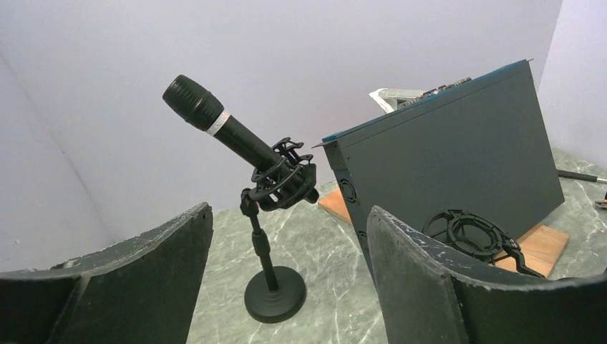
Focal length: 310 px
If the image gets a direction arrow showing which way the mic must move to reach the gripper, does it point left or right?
right
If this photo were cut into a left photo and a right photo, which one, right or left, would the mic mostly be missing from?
right
